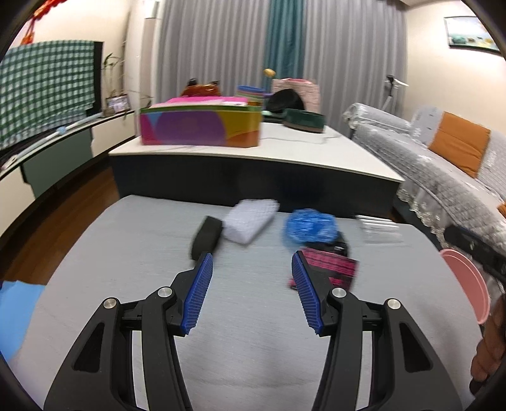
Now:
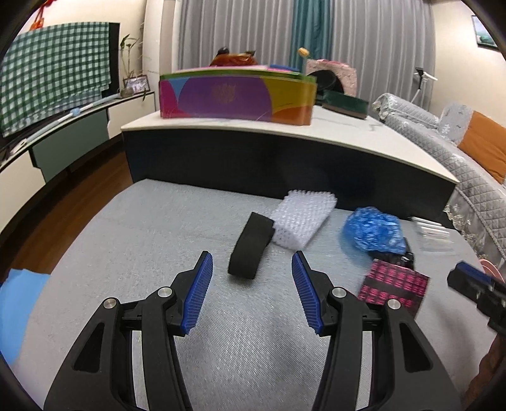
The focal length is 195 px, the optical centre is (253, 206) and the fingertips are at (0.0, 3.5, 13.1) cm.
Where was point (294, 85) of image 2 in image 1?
[243, 115]
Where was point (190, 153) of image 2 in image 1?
[164, 173]
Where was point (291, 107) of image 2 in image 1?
[241, 133]
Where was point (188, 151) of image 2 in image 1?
[162, 172]
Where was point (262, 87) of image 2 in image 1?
[217, 119]
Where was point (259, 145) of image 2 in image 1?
[216, 165]
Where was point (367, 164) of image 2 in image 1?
[311, 174]
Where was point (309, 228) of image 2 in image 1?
[252, 226]
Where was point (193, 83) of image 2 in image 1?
[165, 116]
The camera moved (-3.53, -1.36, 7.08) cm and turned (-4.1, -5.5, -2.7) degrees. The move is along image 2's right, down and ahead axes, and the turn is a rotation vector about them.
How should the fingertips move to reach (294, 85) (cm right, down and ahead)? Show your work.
Same point in image 1: (243, 115)
Lens distortion: too large to triangulate
Depth by eye ≈ 21.3 cm
Right of the camera ≈ 5.3 cm
Down from the camera ≈ -15.5 cm
From the fingertips = (right, down, depth) - fingertips = (5.3, -15.5, 21.3) - (0.0, 3.5, 13.1) = (5.3, -19.0, 8.2) cm
Between the fingers? no
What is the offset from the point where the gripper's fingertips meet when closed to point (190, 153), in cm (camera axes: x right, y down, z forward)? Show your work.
Same point in image 1: (164, 173)
Lens distortion: small
Corrected for the turn = (164, 173) rotated by (4.1, 5.5, 2.7) degrees = (186, 156)
Parallax in x = 186 - 190 = -4 px, too small to triangulate
Depth by eye ≈ 25.6 cm
Right of the camera ≈ -8.7 cm
Down from the camera ≈ -7.4 cm
From the fingertips = (right, down, depth) - fingertips = (-8.7, -7.4, 25.6) - (0.0, 3.5, 13.1) = (-8.7, -10.9, 12.5) cm
Between the fingers? no
